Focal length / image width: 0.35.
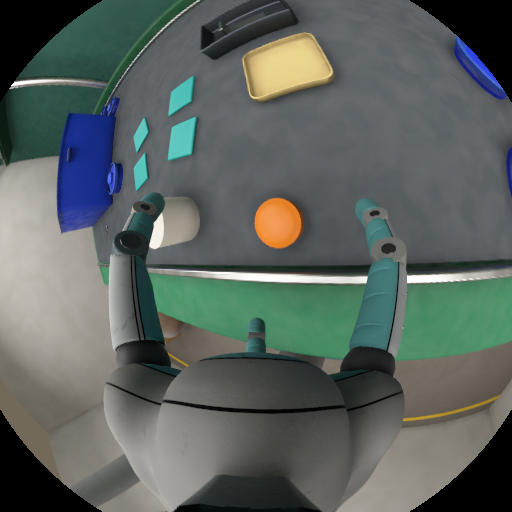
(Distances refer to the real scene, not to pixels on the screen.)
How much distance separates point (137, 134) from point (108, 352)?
2.964 m

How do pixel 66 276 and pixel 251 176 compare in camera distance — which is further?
pixel 66 276

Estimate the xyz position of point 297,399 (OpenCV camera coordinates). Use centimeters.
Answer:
(0.7, 2.3, 2.1)

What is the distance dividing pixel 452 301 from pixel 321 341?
8.90 inches

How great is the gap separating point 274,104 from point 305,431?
1.019ft

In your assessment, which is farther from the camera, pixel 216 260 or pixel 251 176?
pixel 216 260

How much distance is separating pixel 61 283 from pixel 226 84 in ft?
9.155

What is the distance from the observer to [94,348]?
159.9 cm

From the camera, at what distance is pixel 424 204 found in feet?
0.466

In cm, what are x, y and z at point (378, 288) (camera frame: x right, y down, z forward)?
(5.4, 1.4, 6.6)

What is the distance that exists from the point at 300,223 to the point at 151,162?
1.360 feet

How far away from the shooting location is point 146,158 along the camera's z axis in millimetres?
373

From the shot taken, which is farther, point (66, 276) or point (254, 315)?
point (66, 276)

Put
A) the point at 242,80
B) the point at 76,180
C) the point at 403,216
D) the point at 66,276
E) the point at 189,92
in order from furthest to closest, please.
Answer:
the point at 66,276
the point at 76,180
the point at 189,92
the point at 242,80
the point at 403,216

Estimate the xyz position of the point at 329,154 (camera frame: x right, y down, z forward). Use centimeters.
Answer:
(9.2, -12.7, 18.8)

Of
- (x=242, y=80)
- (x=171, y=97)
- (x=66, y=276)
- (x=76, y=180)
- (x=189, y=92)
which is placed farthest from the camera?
(x=66, y=276)

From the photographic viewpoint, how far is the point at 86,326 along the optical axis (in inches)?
61.80

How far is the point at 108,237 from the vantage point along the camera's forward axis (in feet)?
2.237

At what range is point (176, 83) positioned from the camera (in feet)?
0.899

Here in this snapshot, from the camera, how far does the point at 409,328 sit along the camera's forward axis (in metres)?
0.183

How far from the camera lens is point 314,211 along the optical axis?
0.218 meters

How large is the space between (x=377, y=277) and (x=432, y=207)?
183 millimetres

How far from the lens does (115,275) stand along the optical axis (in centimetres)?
6.5
